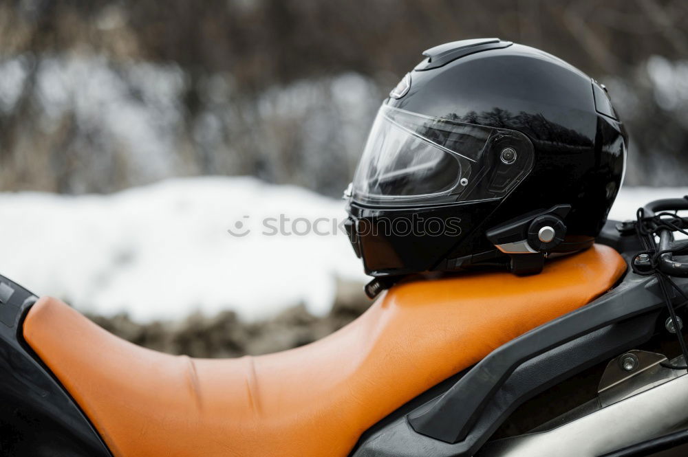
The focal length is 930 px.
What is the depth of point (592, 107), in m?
1.085
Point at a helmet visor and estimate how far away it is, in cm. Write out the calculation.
Location: (437, 160)
Edges: (359, 163), (532, 159)
Apparent size = √((532 - 359)² + (163 - 159)²) = 173 px
Actual size ≈ 20.1 cm
Distance = focal length × actual size / apparent size = 930 × 20.1 / 173 = 108.1 cm
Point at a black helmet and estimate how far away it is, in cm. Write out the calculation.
Location: (486, 164)
Edges: (345, 224), (611, 106)
Apparent size = √((611 - 345)² + (224 - 106)²) = 291 px
Actual size ≈ 33.8 cm
Distance = focal length × actual size / apparent size = 930 × 33.8 / 291 = 108.0 cm
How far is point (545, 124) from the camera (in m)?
1.061
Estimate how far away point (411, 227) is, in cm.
109.5
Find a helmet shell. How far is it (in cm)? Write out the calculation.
Location: (514, 106)
Edges: (360, 255), (597, 84)
Apparent size = √((597 - 360)² + (255 - 84)²) = 292 px
Actual size ≈ 34.0 cm
Distance = focal length × actual size / apparent size = 930 × 34.0 / 292 = 108.3 cm
